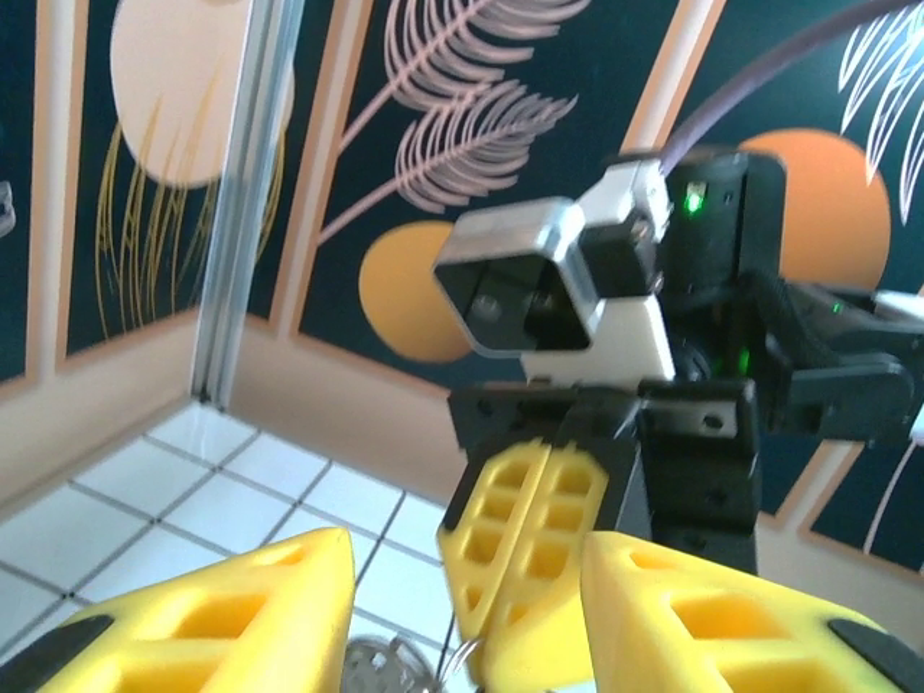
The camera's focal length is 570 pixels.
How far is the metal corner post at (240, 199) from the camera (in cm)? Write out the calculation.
Actual size ≈ 5.5 cm
Opposite edges: (218, 196), (264, 204)
Apparent size = sqrt((264 - 218)^2 + (204 - 196)^2) = 47 px
Distance = focal length * actual size / apparent size = 570 * 5.5 / 47 = 66.7 cm
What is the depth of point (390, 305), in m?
0.73
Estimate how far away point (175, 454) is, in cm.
63.9
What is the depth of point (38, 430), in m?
0.54
